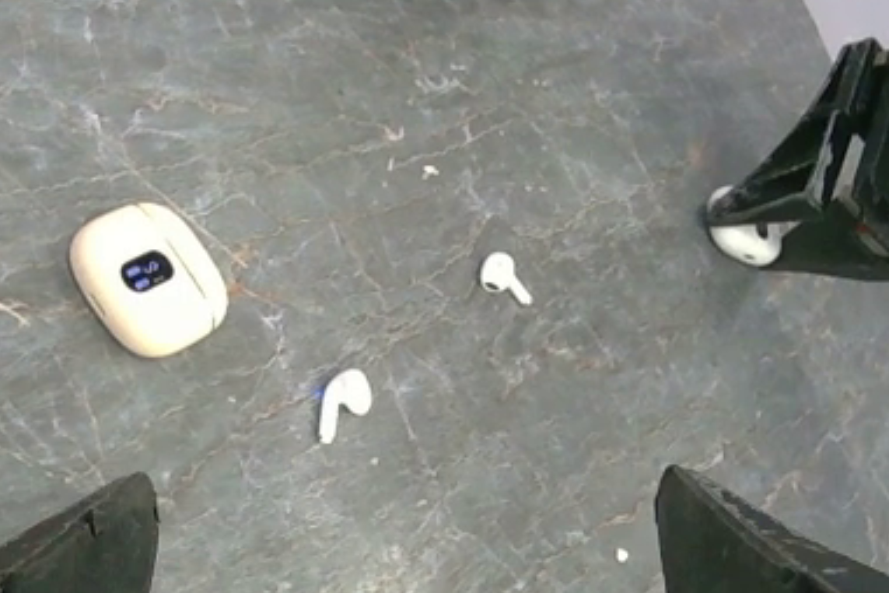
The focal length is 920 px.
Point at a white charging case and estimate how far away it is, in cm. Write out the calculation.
Pixel: (148, 276)
Opposite edges: (105, 214), (192, 344)
Size in pixels = √((192 − 105)² + (344 − 214)²) = 156 px
Real size ≈ 5.3 cm
Depth = focal length × real size / size in pixels = 920 × 5.3 / 156 = 31.3 cm
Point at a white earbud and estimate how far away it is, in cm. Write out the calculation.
Pixel: (348, 388)
Opposite edges: (320, 421), (367, 380)
Size in pixels = √((367 − 320)² + (421 − 380)²) = 62 px
Real size ≈ 2.5 cm
Depth = focal length × real size / size in pixels = 920 × 2.5 / 62 = 37.1 cm
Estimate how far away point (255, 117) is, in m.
0.391
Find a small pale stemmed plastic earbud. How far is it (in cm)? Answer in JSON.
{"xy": [500, 271], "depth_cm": 43.0}
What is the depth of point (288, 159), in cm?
39.4
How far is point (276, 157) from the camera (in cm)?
38.9
